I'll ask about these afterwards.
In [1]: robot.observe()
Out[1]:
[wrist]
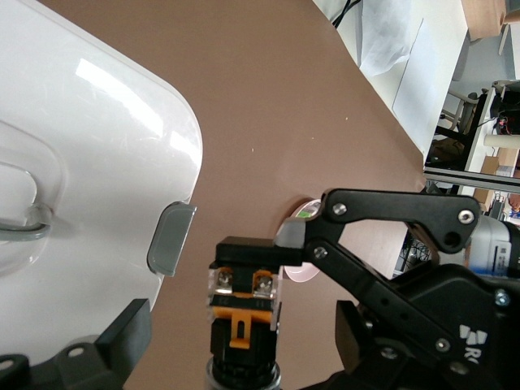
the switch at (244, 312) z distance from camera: 144 mm.
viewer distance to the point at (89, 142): 210 mm.
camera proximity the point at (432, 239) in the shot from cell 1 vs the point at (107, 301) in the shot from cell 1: The point at (432, 239) in the shot from cell 1.
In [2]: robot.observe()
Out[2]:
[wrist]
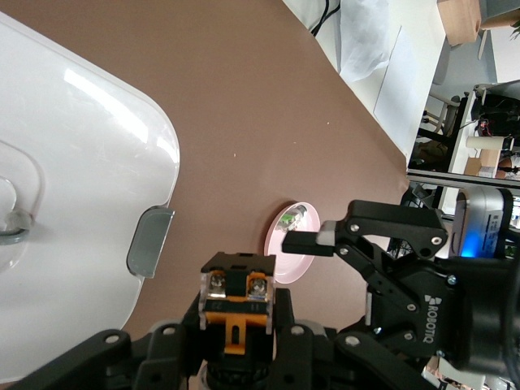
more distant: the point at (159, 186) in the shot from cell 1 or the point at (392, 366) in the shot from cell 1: The point at (159, 186) in the shot from cell 1.
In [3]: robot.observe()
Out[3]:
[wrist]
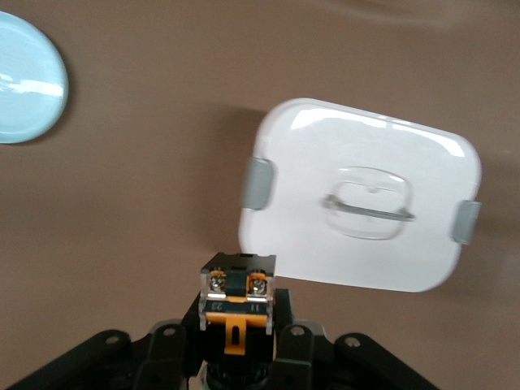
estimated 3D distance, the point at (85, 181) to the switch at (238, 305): 487 mm.
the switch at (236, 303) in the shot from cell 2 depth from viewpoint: 116 mm.
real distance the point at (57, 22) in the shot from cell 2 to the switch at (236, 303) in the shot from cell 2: 367 mm.
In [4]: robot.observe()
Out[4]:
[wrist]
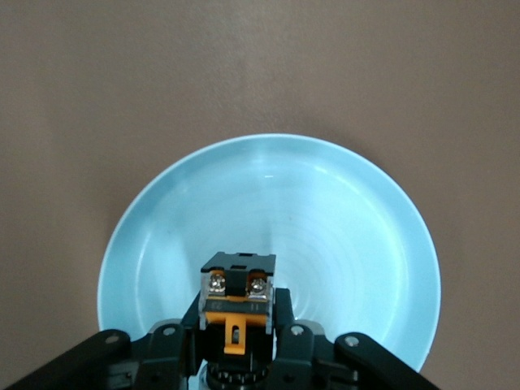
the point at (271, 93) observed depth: 176 mm.
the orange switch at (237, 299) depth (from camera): 121 mm.
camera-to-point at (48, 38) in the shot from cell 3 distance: 471 mm.
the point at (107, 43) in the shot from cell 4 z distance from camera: 167 mm.
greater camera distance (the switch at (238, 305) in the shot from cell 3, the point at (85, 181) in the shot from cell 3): The point at (85, 181) in the shot from cell 3.
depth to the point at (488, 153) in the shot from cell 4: 189 mm.
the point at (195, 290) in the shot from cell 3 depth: 566 mm.
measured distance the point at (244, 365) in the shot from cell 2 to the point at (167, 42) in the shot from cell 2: 420 mm.
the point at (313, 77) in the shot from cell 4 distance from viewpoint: 177 mm.
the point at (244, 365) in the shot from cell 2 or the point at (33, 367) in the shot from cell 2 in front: The point at (244, 365) in the shot from cell 2.
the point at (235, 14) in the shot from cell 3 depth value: 506 mm.
